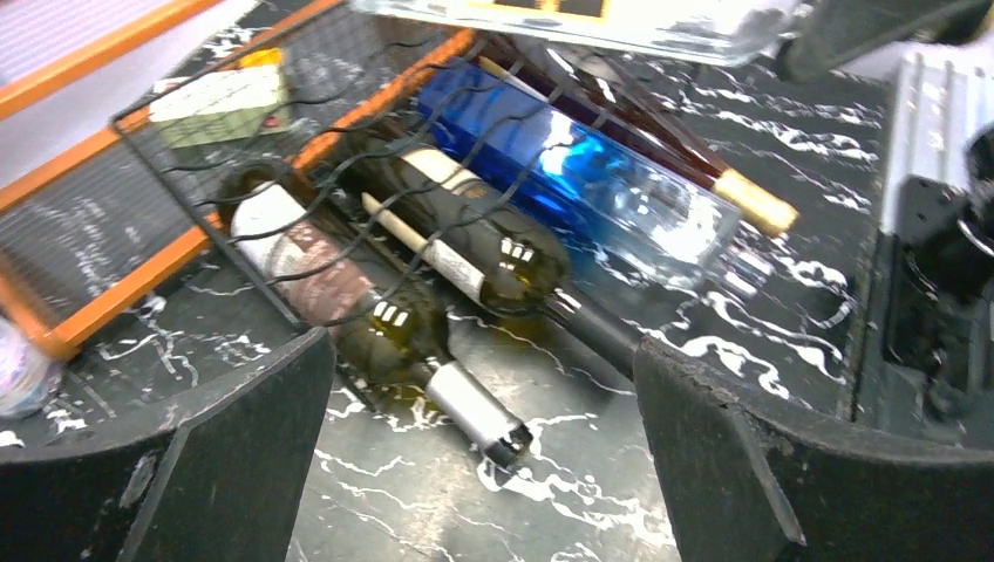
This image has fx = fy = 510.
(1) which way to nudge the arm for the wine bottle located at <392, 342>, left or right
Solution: Left.
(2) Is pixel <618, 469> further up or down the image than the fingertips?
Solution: Down.
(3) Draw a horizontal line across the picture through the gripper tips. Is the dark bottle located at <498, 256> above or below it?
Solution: Above.
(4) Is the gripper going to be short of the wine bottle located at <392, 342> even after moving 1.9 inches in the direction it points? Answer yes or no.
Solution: Yes.
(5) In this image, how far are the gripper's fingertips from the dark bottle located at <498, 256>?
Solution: 7.4 inches.
